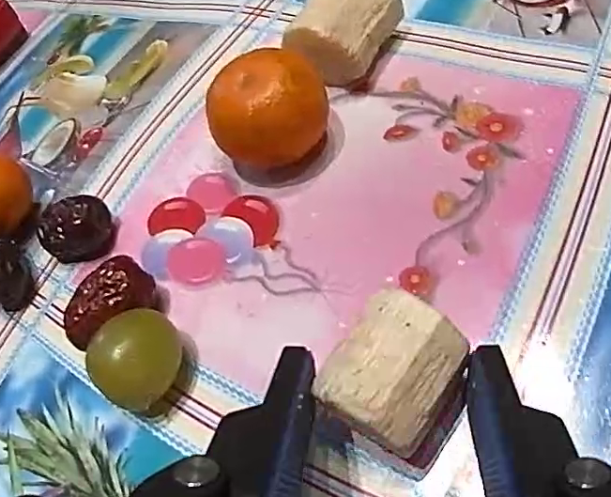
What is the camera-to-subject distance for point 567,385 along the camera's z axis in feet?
0.38

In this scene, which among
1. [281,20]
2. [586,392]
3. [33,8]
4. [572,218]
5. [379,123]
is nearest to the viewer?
[586,392]

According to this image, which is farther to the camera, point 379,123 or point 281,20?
point 281,20

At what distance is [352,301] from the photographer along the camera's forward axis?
14.6cm

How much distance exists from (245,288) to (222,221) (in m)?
0.03

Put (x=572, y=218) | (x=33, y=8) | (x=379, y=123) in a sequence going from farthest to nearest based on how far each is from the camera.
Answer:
(x=33, y=8)
(x=379, y=123)
(x=572, y=218)

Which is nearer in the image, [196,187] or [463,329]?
[463,329]

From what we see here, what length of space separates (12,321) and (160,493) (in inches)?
5.16

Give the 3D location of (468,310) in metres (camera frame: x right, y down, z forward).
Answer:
(0.039, 0.015, 0.134)

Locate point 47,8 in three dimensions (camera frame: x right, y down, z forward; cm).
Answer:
(-16.5, -14.4, 31.2)

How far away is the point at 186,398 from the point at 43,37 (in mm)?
243

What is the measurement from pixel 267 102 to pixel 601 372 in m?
0.11

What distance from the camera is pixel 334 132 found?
0.18m

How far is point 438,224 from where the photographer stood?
0.15 m

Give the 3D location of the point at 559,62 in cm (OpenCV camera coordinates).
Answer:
(8.3, -6.1, 17.0)

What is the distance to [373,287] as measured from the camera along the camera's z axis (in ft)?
0.48

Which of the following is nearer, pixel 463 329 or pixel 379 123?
pixel 463 329

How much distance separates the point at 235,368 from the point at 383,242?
0.05m

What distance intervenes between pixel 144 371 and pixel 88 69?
6.86 inches

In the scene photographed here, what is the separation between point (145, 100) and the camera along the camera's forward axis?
0.718 ft

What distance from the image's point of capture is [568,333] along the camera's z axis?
4.85 inches

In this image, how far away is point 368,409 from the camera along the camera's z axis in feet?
0.35

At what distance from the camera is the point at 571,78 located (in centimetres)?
16.5
